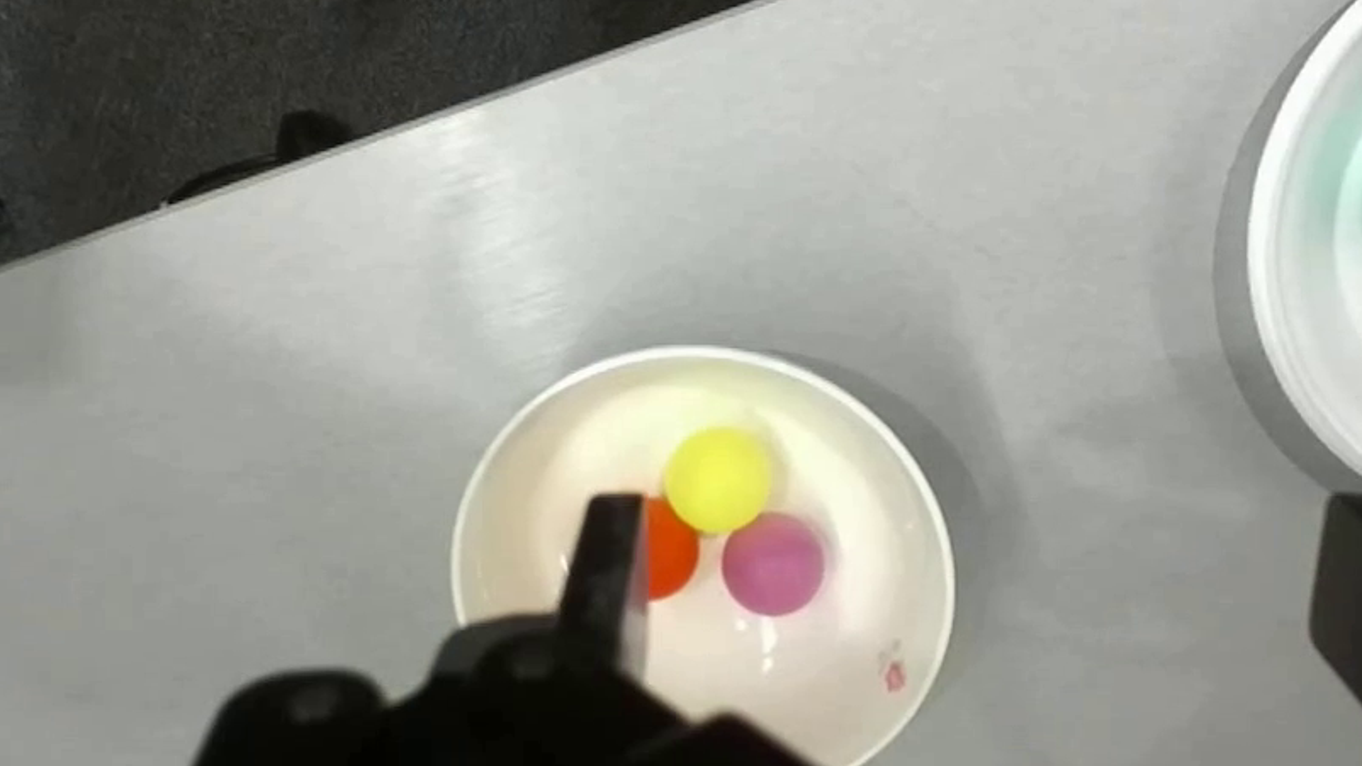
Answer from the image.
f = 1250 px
For the ball located at (773, 566), the width is 40 millimetres.
The estimated depth of the bowl located at (858, 695) from the camera is 459 millimetres.
The camera is separated from the ball located at (773, 566) by 457 millimetres.
